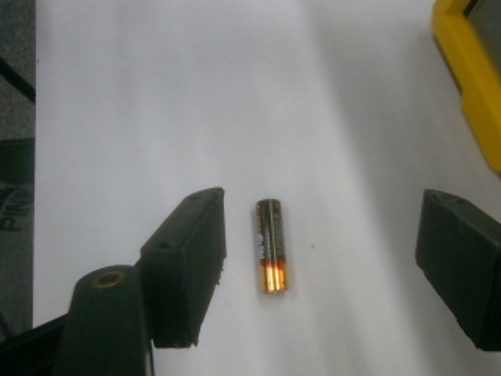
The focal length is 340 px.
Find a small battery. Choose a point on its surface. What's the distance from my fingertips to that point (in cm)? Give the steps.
Where the fingertips would meet: pixel (317, 207), depth ≈ 11.2 cm
Small battery: pixel (271, 245), depth ≈ 17.7 cm
Forward = object depth - fingertip depth = 17.7 - 11.2 = 6.5 cm
Right of the fingertips ≈ -1.9 cm
Down from the fingertips ≈ 2.3 cm
Total distance = √(forward² + right² + down²) = √(6.5² + (-1.9)² + 2.3²) = 7.2 cm
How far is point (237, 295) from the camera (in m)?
0.18
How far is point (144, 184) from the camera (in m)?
0.19
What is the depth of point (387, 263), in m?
0.19
